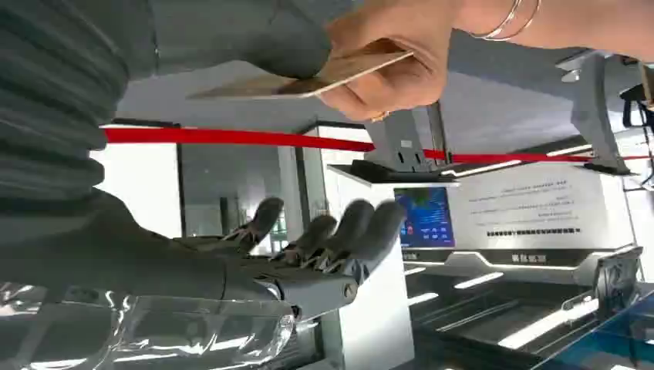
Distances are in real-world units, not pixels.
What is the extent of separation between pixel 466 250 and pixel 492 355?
3.710 metres

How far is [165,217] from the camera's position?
2.988 m

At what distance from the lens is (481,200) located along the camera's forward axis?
264.81 inches

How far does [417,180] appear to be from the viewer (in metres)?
1.274

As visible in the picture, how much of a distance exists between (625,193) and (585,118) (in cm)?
358.4

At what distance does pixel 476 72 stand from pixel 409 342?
2848mm

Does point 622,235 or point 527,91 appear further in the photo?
point 622,235

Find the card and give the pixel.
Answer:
[308, 86]

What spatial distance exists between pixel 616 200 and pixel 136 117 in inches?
256.24

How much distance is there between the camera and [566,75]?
289.0cm

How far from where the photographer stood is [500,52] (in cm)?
236.9

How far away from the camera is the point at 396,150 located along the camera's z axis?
4.287 feet

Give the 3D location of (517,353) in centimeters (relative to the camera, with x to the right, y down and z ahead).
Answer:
(186.5, 162.8, 323.4)

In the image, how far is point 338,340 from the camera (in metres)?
3.292

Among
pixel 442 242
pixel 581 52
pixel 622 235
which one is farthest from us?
pixel 442 242

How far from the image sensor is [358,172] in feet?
4.229

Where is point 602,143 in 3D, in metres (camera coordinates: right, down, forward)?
(2.001, -0.316, 2.400)

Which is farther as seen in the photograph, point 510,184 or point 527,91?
point 510,184
